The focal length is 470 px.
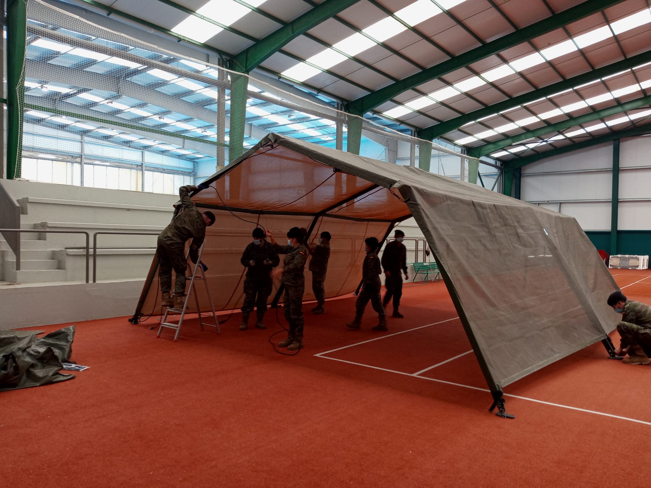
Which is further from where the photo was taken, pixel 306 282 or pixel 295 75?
pixel 295 75

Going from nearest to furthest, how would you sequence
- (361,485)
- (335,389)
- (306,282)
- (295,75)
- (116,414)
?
(361,485) < (116,414) < (335,389) < (306,282) < (295,75)

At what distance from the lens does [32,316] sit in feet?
26.5

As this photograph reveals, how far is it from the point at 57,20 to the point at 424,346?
939 cm

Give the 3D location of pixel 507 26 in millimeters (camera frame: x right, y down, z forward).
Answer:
(6379, -7616, 16375)

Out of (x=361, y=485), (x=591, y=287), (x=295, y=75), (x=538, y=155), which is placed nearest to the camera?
(x=361, y=485)

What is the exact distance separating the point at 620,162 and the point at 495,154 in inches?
317

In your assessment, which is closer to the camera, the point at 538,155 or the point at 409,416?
the point at 409,416

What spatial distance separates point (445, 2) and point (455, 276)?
1217 centimetres

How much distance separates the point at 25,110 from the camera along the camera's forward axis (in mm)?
9320

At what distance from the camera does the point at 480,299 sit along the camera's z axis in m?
5.20

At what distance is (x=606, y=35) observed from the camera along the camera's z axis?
18.0m

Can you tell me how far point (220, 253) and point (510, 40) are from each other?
1370cm

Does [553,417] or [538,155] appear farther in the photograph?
[538,155]

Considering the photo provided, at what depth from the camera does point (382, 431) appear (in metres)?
4.02

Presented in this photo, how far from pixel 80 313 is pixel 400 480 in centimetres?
756

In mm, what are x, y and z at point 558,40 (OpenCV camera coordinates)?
(8832, -7702, 17672)

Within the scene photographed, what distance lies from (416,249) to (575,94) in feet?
43.1

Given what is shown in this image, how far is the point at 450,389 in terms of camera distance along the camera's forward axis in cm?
528

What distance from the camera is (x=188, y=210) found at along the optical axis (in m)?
7.66

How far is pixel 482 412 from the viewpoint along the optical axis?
4.54 metres

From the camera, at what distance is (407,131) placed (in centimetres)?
2438

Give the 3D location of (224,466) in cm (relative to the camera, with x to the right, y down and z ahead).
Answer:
(-72, 159, 334)
